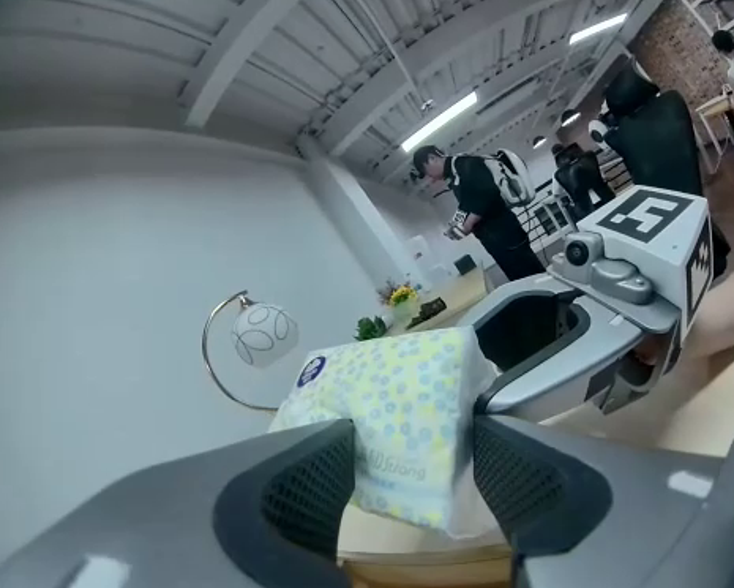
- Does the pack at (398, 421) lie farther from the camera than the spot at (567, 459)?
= Yes
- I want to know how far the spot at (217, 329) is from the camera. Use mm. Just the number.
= 1091
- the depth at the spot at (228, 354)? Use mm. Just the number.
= 1067
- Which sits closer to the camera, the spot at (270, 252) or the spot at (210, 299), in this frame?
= spot at (210, 299)
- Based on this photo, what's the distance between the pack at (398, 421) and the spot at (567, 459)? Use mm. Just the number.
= 68
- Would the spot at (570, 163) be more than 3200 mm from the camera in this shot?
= No
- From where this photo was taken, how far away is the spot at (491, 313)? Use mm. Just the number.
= 157
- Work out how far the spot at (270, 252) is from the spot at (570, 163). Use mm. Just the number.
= 2895
